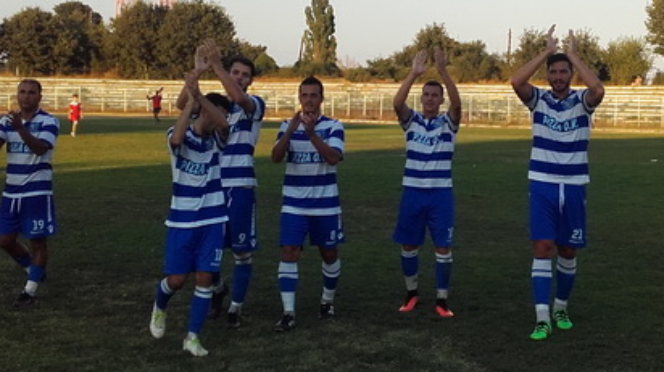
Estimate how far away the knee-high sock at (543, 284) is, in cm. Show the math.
Opposite edges: (542, 258), (541, 313)
Real size ~ 36.3 cm
Apparent size = sqrt((542 - 541)**2 + (313 - 258)**2) = 55 px
Focal length ~ 1230 px
Depth = focal length * real size / apparent size = 1230 * 36.3 / 55 = 811.8 cm
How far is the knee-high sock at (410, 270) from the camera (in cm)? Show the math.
Opposite edges: (409, 249), (411, 291)
Real size ~ 31.5 cm
Apparent size = sqrt((411 - 409)**2 + (291 - 249)**2) = 42 px
Depth = focal length * real size / apparent size = 1230 * 31.5 / 42 = 922.5 cm
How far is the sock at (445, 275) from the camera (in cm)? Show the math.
Opposite edges: (444, 252), (444, 299)
Real size ~ 35.0 cm
Apparent size = 299 - 252 = 47 px
Depth = focal length * real size / apparent size = 1230 * 35.0 / 47 = 916.0 cm
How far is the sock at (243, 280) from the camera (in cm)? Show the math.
Opposite edges: (244, 256), (236, 305)
Real size ~ 34.8 cm
Apparent size = sqrt((244 - 236)**2 + (305 - 256)**2) = 50 px
Depth = focal length * real size / apparent size = 1230 * 34.8 / 50 = 856.1 cm
